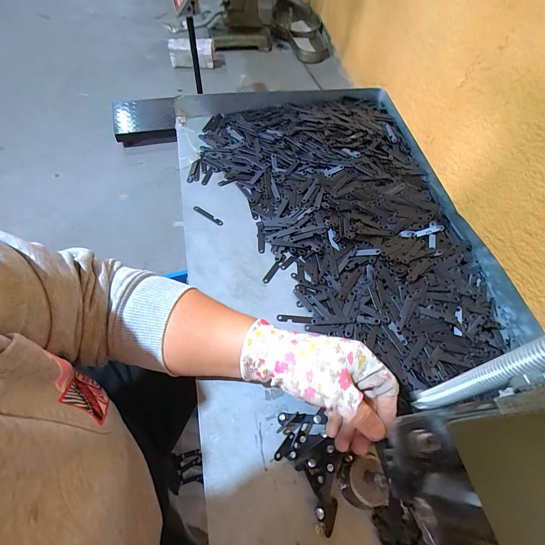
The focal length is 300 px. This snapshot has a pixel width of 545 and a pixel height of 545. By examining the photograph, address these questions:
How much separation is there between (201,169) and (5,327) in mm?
353

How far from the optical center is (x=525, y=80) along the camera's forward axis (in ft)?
3.378

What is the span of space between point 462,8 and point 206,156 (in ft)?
4.458

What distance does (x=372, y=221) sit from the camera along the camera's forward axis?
1.403ft

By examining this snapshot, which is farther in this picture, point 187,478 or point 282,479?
point 187,478

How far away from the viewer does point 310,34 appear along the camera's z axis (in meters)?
2.212

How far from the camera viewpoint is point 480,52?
45.02 inches

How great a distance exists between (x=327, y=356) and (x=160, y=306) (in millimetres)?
166

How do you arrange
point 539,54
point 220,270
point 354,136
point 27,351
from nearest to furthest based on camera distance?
point 27,351 → point 220,270 → point 354,136 → point 539,54

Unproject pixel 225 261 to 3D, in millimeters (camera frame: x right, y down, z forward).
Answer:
(-63, -15, 409)

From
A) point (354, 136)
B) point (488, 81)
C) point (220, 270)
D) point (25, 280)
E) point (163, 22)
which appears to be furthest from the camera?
point (163, 22)

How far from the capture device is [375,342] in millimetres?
359

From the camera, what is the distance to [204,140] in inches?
20.86

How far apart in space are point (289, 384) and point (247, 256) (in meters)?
0.199

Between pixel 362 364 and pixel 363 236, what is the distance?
19.9 centimetres

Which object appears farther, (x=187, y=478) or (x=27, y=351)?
(x=187, y=478)

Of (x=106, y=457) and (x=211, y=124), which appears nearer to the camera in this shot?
(x=106, y=457)

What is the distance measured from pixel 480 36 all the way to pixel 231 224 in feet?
4.410

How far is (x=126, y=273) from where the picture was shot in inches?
12.60

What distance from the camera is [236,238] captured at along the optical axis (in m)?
0.429

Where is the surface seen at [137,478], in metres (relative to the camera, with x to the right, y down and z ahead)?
(-0.138, 0.211, 0.311)

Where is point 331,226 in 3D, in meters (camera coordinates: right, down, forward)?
(0.082, -0.065, 0.425)

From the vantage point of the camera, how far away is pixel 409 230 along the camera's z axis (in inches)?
16.47
